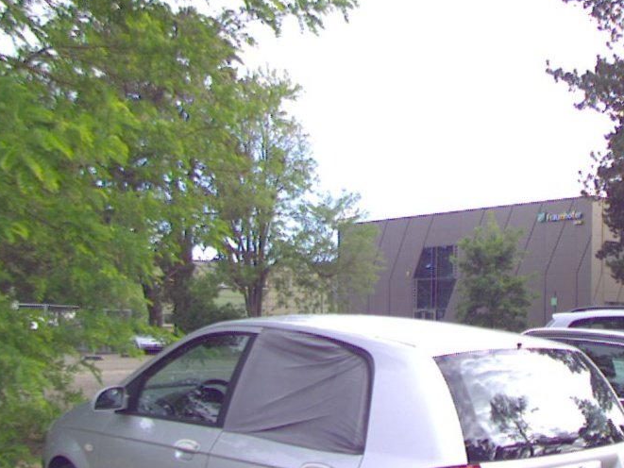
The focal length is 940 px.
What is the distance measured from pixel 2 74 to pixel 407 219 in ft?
233

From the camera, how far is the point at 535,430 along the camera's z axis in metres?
4.08

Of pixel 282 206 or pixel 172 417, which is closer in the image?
pixel 172 417

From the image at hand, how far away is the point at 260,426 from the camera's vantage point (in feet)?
13.7

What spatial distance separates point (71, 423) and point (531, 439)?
2751 mm

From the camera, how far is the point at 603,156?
89.5 feet

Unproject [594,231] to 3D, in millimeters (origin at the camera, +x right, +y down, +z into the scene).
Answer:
(18911, -195, 61370)

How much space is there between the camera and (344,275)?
48515 millimetres

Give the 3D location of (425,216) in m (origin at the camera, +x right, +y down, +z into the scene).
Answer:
(9.10, -1.32, 74.56)

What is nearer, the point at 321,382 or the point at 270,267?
the point at 321,382

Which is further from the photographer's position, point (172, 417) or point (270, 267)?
point (270, 267)

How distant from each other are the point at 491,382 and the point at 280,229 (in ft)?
153

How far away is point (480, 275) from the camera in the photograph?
52812mm

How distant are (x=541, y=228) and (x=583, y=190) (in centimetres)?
4261

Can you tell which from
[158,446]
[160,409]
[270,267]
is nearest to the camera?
[158,446]

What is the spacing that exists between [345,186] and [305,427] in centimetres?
4299

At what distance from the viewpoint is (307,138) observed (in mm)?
45982

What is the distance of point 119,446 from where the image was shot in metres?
5.02

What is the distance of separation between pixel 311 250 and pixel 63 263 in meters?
39.5

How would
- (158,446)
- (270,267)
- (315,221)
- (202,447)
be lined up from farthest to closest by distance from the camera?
(315,221)
(270,267)
(158,446)
(202,447)

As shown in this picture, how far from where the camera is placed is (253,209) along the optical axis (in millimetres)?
45652

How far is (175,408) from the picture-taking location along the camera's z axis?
5038 millimetres

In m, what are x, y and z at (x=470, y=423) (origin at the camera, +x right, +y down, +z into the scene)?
(0.59, 0.68, 3.41)
